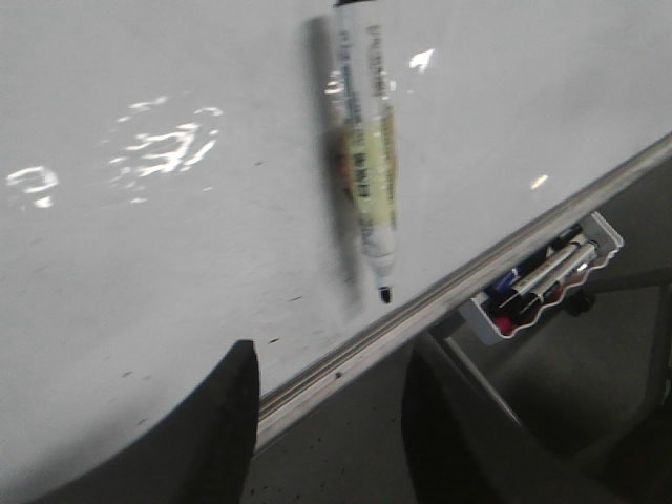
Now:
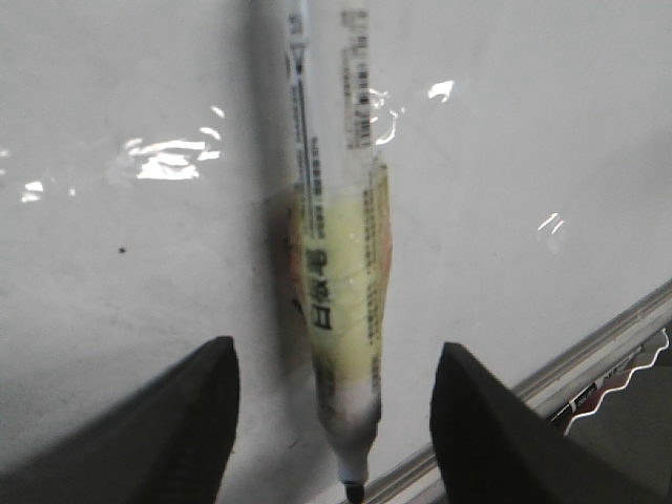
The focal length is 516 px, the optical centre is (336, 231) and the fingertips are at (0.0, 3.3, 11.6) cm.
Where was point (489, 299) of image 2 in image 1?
[459, 194]
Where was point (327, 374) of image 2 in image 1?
[367, 223]
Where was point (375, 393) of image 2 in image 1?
[393, 232]
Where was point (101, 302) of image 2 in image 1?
[249, 192]
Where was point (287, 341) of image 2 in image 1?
[341, 217]
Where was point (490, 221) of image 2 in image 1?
[456, 141]
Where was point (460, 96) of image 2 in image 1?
[432, 64]
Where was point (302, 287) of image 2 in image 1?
[350, 177]
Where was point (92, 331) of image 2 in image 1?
[246, 207]
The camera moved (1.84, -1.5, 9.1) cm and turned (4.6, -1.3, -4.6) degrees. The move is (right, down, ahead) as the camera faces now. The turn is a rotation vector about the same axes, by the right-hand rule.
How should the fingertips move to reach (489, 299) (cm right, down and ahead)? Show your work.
Same point in image 1: (459, 194)
Lens distortion: small
With the camera's turn undone = (459, 194) rotated by (-4.6, 1.3, 4.6) degrees = (472, 246)
Disparity in y = 246 - 299 = -53 px
Pixels from centre = 246 - 231 = 15 px
Depth = (focal length * move down - pixels from centre * move ahead) / disparity = (516 * (-1.5) - 15 * 9.1) / (-53) = (-774 - 136.5) / (-53) = -910.5 / (-53) = 17.2 cm
Right of the camera = (x - centre x) * depth / focal length = (489 - 336) * 17.2 / 516 = 5.1 cm
Down from the camera = (y - centre y) * depth / focal length = (299 - 231) * 17.2 / 516 = 2.3 cm
Offset = (right, down, depth) - fingertips = (5.1, 2.3, 17.2) - (0.0, 3.3, 11.6) = (5.1, -1.0, 5.6) cm
Is that point where the fingertips would close? no
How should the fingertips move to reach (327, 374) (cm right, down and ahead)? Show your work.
Same point in image 1: (367, 223)
Lens distortion: small
With the camera's turn undone = (367, 223) rotated by (-4.6, 1.3, 4.6) degrees = (378, 267)
Disparity in y = 267 - 374 = -107 px
Pixels from centre = 267 - 231 = 36 px
Depth = (focal length * move down - pixels from centre * move ahead) / disparity = (516 * (-1.5) - 36 * 9.1) / (-107) = (-774 - 327.6) / (-107) = -1101.6 / (-107) = 10.3 cm
Right of the camera = (x - centre x) * depth / focal length = (327 - 336) * 10.3 / 516 = -0.2 cm
Down from the camera = (y - centre y) * depth / focal length = (374 - 231) * 10.3 / 516 = 2.9 cm
Offset = (right, down, depth) - fingertips = (-0.2, 2.9, 10.3) - (0.0, 3.3, 11.6) = (-0.2, -0.4, -1.3) cm
Is that point where the fingertips would close? yes
